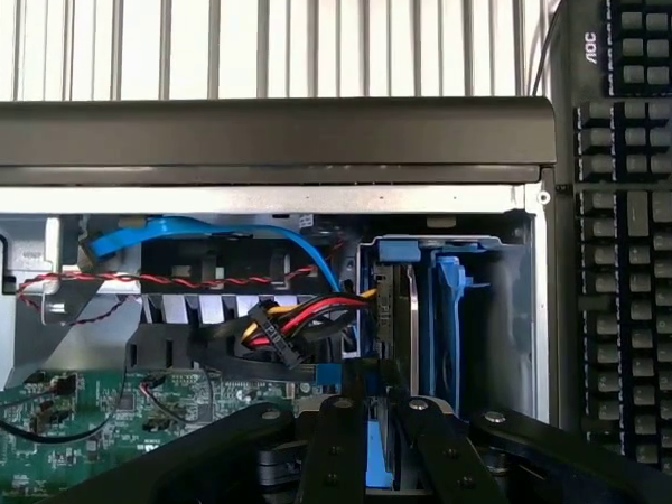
Could you check which is nearer to the camera, the spot at x=74, y=381 or the spot at x=270, y=263? The spot at x=270, y=263
Guess how far the black keyboard seen at x=640, y=226 is from the lens. [centimetres] Around 30.1 centimetres
depth of the spot at x=48, y=346
[centimetres] Around 26.9 centimetres
Is the spot at x=669, y=278 or is the spot at x=298, y=224 the farther one from the camera? The spot at x=669, y=278
What's the depth to the spot at x=600, y=318? [centimetres] Around 29.9 centimetres
